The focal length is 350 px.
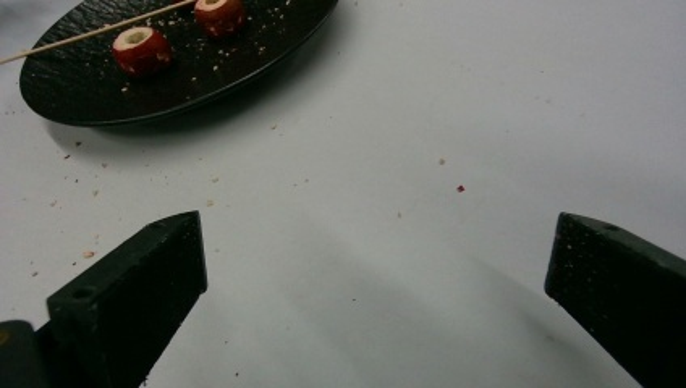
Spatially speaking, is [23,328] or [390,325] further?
[390,325]

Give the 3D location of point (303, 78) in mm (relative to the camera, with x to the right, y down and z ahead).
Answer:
(-21, -66, 198)

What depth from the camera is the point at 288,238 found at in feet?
0.455

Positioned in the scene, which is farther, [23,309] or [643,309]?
[23,309]

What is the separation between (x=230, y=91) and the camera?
6.52 inches

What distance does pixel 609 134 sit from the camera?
0.140 metres

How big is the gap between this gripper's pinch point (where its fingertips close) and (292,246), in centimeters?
3.9

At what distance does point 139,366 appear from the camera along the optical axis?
63 mm

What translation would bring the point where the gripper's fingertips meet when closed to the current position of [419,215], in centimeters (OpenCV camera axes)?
(2.1, 0.0, 2.2)

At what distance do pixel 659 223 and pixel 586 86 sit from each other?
0.072m

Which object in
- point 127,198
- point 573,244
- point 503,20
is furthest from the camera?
point 503,20

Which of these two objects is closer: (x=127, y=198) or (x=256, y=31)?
(x=127, y=198)

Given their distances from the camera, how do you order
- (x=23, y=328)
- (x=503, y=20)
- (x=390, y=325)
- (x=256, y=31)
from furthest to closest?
(x=256, y=31), (x=503, y=20), (x=390, y=325), (x=23, y=328)

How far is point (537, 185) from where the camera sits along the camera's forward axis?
133mm

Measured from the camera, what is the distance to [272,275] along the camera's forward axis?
0.130 meters

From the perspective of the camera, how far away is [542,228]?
12.3 centimetres

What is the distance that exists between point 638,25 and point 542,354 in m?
0.177

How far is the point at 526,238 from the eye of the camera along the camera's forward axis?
122 mm

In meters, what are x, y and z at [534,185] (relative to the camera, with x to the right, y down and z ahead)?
(0.074, -0.004, 0.133)

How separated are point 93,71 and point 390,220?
0.217 meters

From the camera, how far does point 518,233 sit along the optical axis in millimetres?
123

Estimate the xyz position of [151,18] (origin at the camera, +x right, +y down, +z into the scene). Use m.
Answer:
(-0.141, -0.131, 0.258)

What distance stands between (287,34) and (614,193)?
0.570ft

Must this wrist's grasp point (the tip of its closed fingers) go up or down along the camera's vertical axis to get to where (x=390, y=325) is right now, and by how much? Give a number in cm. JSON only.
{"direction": "down", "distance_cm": 3.4}

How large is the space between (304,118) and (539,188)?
0.361 feet

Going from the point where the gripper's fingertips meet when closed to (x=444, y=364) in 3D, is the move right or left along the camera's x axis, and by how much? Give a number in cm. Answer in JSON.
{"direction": "right", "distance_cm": 2.1}

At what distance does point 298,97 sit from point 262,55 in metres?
0.031
